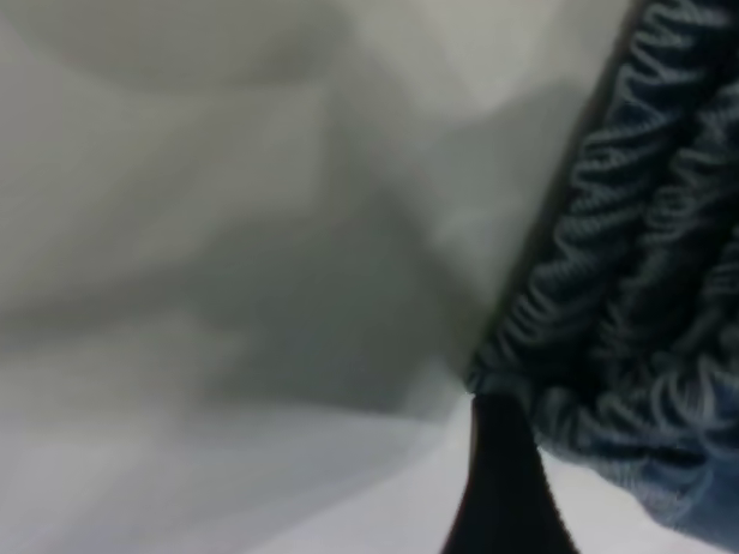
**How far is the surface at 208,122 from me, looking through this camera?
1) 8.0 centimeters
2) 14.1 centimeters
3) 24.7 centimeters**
1) 8.0 centimeters

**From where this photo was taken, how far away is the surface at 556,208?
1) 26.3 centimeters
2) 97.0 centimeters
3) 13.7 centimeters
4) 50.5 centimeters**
3) 13.7 centimeters

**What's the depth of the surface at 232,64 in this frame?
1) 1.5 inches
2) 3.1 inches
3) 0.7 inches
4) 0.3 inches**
2) 3.1 inches

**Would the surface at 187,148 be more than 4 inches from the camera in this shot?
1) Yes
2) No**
2) No

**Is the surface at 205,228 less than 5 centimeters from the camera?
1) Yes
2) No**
2) No

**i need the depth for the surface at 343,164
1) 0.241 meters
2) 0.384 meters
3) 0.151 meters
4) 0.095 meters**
4) 0.095 meters

